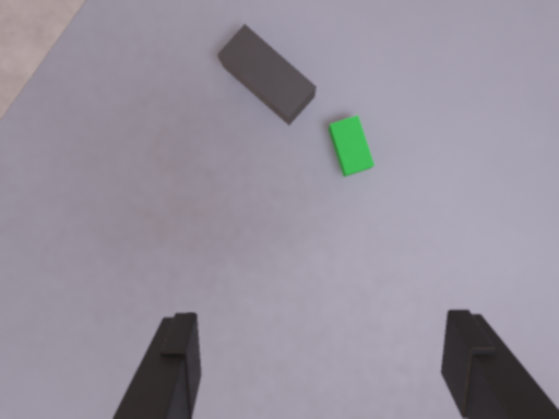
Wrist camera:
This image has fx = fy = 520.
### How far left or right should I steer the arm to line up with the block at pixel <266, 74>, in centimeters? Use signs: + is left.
+1.9

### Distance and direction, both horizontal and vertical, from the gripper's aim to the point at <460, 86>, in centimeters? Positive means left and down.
(-13.5, -3.1)

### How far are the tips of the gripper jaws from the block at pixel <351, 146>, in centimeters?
27.7

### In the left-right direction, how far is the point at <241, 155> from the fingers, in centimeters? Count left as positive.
+4.1

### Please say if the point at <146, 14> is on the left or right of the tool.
left

